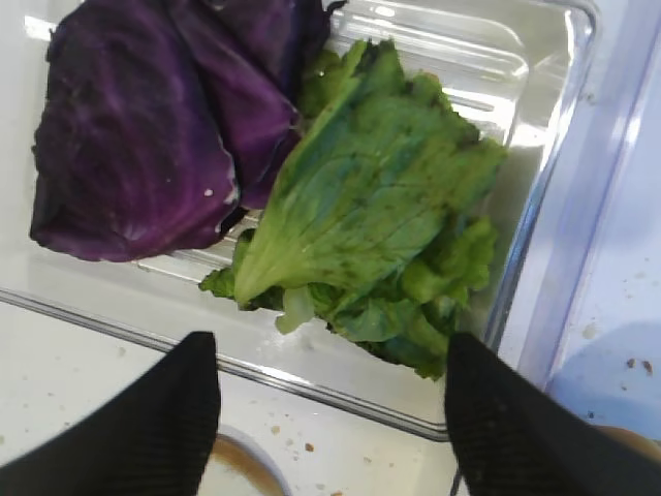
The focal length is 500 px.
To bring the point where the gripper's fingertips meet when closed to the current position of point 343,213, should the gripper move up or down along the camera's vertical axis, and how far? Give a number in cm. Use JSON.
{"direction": "up", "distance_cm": 3.9}

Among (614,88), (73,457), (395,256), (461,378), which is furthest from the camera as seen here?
(614,88)

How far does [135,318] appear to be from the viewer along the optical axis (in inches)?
8.89

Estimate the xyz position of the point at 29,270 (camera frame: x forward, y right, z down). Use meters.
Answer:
(0.230, -0.138, 0.017)

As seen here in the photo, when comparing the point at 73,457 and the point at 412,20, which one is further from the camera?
the point at 412,20

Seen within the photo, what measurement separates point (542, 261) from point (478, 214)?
31 mm

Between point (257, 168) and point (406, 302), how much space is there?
6.8cm

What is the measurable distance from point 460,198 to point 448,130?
2.4 centimetres

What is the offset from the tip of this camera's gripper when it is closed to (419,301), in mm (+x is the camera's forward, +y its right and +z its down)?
(48, 29, -10)

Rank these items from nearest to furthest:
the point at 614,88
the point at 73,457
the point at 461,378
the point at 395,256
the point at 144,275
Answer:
the point at 73,457 < the point at 461,378 < the point at 395,256 < the point at 614,88 < the point at 144,275

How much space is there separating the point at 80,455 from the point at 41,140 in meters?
0.15

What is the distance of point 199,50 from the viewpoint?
0.17m

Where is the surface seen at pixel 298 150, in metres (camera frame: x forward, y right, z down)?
(0.167, -0.011, -0.027)

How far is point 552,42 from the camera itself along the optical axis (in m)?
0.18

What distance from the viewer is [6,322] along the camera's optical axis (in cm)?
23.7

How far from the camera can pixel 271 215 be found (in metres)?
0.17

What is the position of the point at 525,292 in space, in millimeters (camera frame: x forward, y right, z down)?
(200, 76, 24)

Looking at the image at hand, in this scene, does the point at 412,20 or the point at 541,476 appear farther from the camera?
the point at 412,20

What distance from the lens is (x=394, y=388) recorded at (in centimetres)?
21.3

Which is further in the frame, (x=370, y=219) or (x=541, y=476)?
(x=370, y=219)

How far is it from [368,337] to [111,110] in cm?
11.6

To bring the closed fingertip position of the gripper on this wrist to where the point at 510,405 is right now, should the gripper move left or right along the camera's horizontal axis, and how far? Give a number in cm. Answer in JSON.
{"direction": "right", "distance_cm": 3.0}

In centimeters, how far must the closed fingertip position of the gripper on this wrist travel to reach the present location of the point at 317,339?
9.6

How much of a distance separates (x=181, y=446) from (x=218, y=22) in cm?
13.4

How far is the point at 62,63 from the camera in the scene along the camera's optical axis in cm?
17.8

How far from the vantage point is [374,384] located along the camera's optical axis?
0.21 metres

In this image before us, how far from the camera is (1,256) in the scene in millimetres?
232
